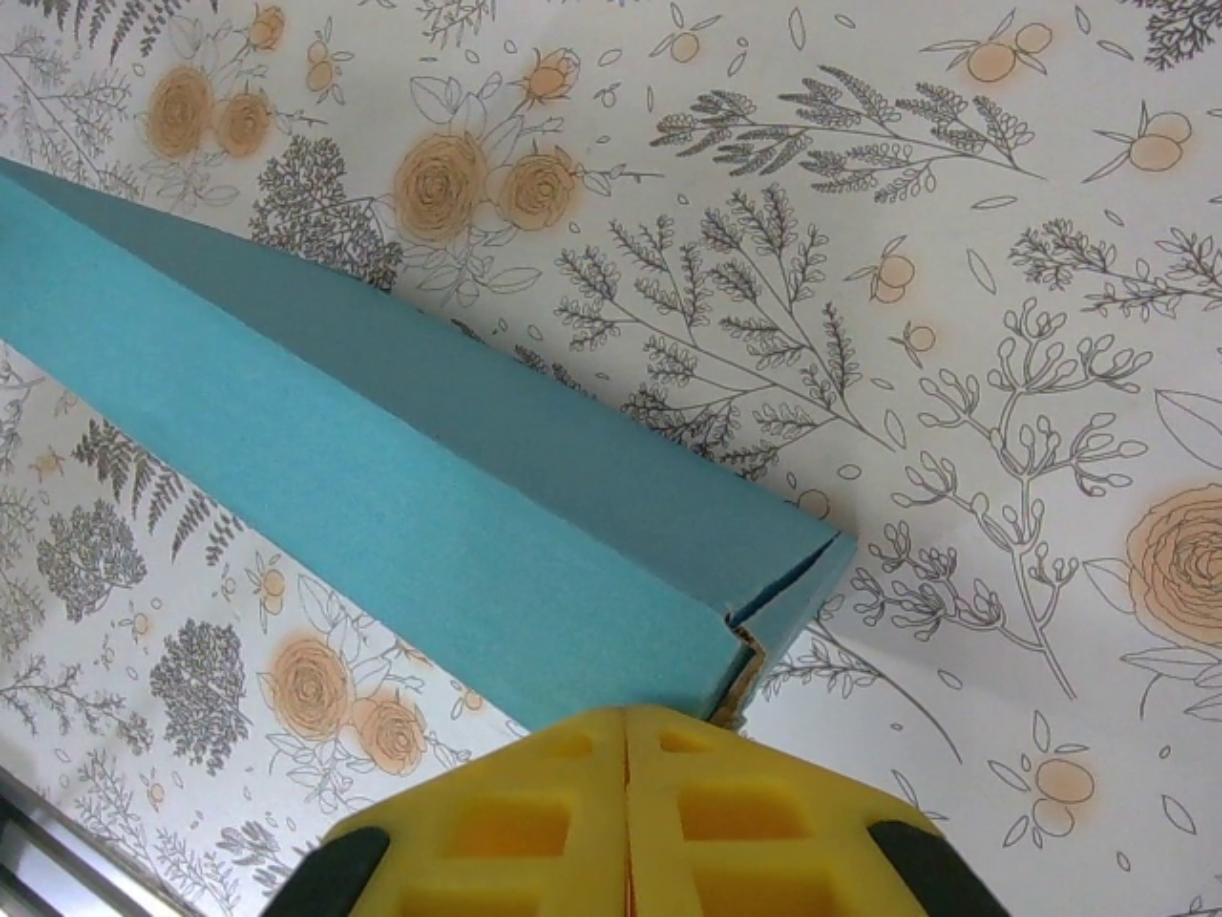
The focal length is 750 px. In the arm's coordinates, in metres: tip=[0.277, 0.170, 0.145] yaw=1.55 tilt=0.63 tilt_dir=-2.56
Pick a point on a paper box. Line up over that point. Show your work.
Paper box: pixel (579, 564)
Going straight down, the gripper lands at: (798, 608)
Error right in the image: about -0.007 m
Error up in the image: about 0.022 m
Image right, in the arm's axes = (cos(yaw), sin(yaw)) = (cos(1.55), sin(1.55)) = (0.021, 1.000)
Image up, in the arm's axes = (-sin(yaw), cos(yaw)) = (-1.000, 0.021)
Move = error right * image right + error up * image up = -0.007 * (0.021, 1.000) + 0.022 * (-1.000, 0.021) = (-0.022, -0.007) m
New position = tip + move = (0.277, 0.170) + (-0.022, -0.007) = (0.255, 0.163) m
Length of the move = sqrt((-0.022)^2 + (-0.007)^2) = 0.023 m
Lined up before the move (within 0.02 m)? 0.023 >= 0.02, so no
